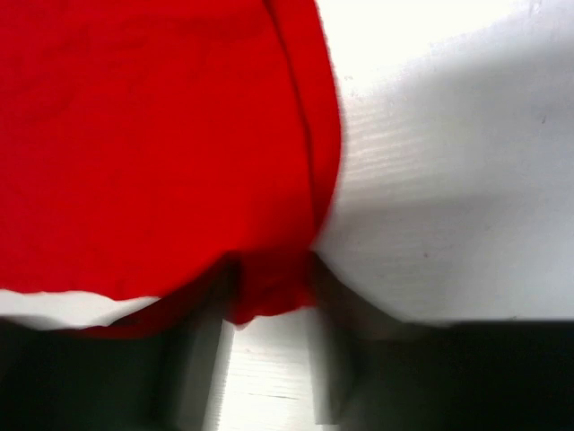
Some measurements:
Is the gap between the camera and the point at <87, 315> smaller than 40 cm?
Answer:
yes
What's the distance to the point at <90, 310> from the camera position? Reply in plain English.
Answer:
About 22.5 cm from the camera.
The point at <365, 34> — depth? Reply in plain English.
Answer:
Depth: 11.3 cm.
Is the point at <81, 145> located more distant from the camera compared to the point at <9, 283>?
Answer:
no
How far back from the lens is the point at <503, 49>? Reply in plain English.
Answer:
Looks like 10.2 cm.
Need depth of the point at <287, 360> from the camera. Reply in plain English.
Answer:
It's roughly 18.3 cm from the lens.
